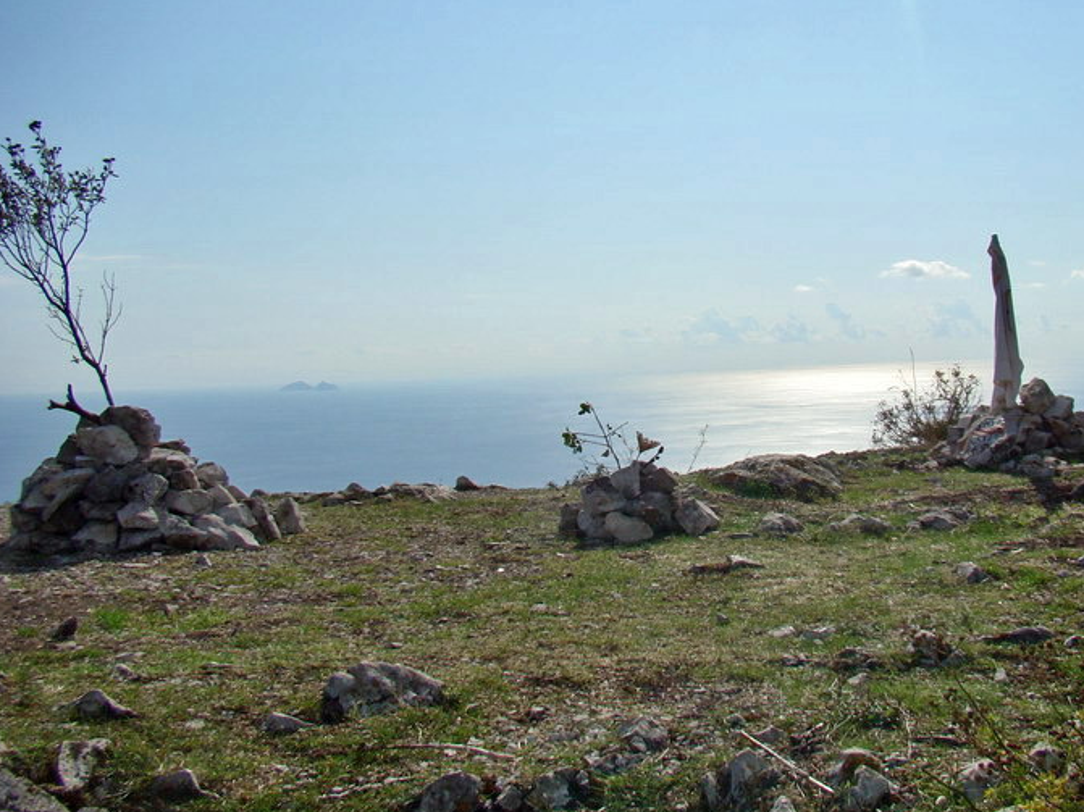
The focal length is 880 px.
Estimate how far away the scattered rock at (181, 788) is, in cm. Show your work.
Endpoints: (148, 795), (200, 782)
Actual size ≈ 29.4 cm
Size in pixels = √((200 − 148)² + (795 − 782)²) = 54 px
Distance from the camera = focal length × actual size / size in pixels = 880 × 29.4 / 54 = 479.1 cm
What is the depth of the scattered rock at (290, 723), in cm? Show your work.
Endpoints: (260, 727), (312, 724)
Actual size ≈ 33.2 cm
Size in pixels = √((312 − 260)² + (727 − 724)²) = 52 px
Distance from the camera = focal length × actual size / size in pixels = 880 × 33.2 / 52 = 561.8 cm
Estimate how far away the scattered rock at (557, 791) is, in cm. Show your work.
Endpoints: (530, 792), (592, 786)
Actual size ≈ 33.0 cm
Size in pixels = √((592 − 530)² + (792 − 786)²) = 62 px
Distance from the camera = focal length × actual size / size in pixels = 880 × 33.0 / 62 = 468.4 cm
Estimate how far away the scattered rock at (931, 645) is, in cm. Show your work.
Endpoints: (909, 654), (962, 654)
Actual size ≈ 38.4 cm
Size in pixels = 962 − 909 = 53 px
Distance from the camera = focal length × actual size / size in pixels = 880 × 38.4 / 53 = 637.6 cm
